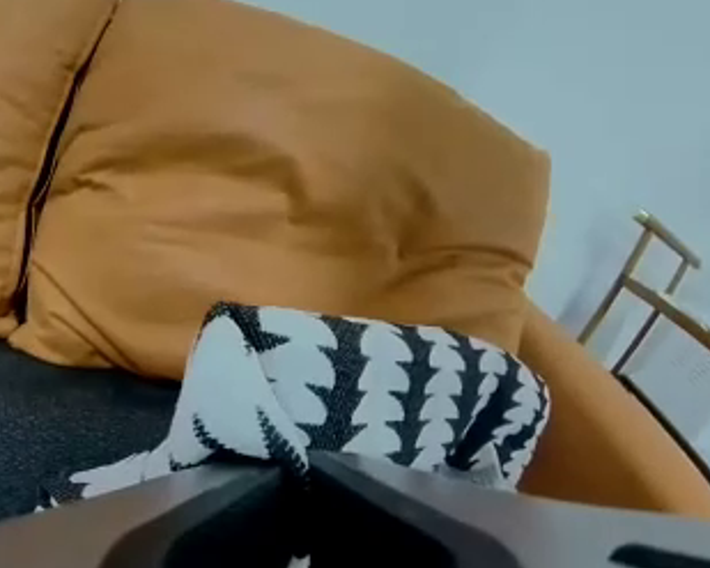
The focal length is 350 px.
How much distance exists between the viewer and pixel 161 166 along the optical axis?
230 millimetres

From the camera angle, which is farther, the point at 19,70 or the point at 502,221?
the point at 502,221

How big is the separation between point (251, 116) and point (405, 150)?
131 mm

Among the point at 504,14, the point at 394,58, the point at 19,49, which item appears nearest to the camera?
the point at 19,49

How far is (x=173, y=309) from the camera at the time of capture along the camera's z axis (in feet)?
0.775

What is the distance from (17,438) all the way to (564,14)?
79.1cm

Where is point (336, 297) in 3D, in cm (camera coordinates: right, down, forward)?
(-1.5, 1.2, 29.6)

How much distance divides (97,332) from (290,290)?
0.159 meters

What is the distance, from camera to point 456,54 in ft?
1.374

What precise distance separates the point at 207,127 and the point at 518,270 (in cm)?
33.6

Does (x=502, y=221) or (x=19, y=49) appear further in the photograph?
(x=502, y=221)

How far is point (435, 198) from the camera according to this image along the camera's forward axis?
308 mm

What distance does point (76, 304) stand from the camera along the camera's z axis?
0.215 metres

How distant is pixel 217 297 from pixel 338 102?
18.5 centimetres

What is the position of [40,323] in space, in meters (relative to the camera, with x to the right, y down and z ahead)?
(-0.253, 0.032, 0.211)

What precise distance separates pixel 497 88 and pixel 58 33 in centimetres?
53.0

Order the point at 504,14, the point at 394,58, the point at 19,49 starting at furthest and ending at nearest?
the point at 504,14 > the point at 394,58 > the point at 19,49

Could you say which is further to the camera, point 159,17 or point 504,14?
point 504,14

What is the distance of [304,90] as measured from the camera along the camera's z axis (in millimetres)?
254

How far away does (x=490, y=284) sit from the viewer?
0.345 m

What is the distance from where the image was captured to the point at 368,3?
1.173 feet

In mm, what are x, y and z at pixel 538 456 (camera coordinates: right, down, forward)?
(221, 199, 371)

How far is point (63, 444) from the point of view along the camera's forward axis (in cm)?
16.7
